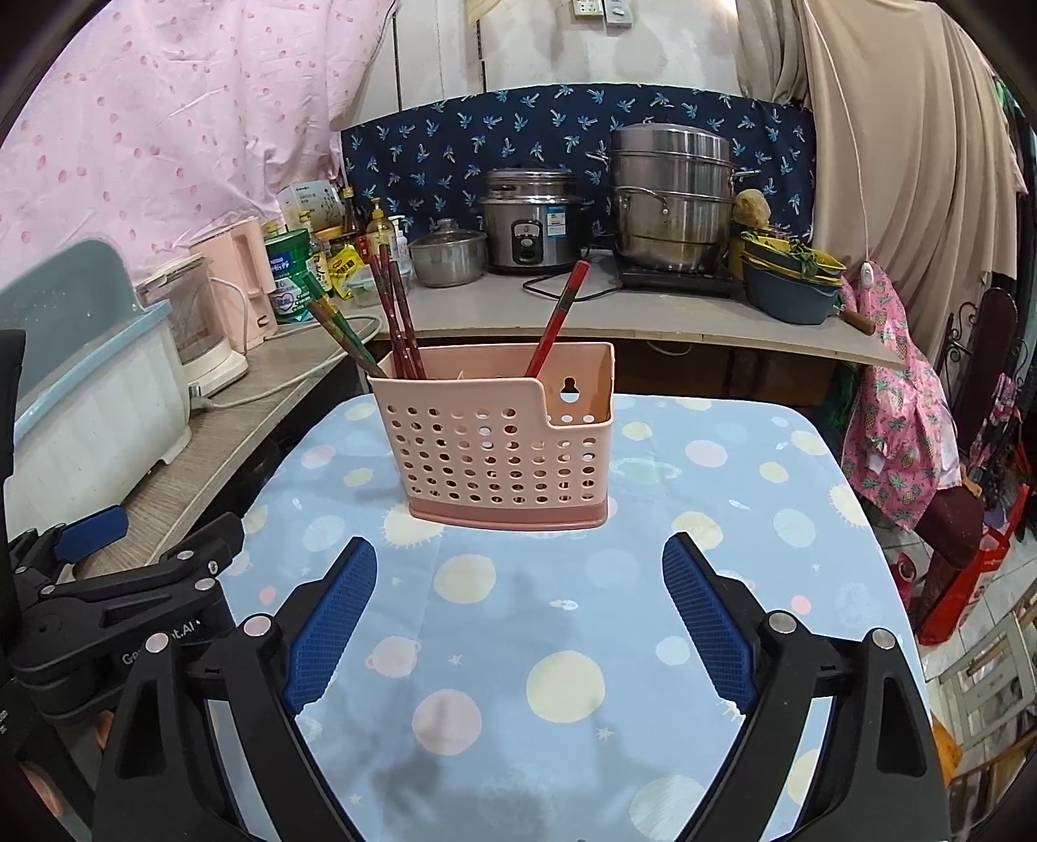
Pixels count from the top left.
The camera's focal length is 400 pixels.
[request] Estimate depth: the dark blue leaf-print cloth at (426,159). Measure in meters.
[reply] approx. 0.98 m
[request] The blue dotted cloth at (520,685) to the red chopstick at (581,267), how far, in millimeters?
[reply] approx. 296 mm
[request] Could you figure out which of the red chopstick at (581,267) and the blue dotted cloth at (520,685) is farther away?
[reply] the red chopstick
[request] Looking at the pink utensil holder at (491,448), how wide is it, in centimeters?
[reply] approx. 18 cm
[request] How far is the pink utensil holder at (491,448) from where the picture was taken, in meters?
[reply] approx. 0.31 m
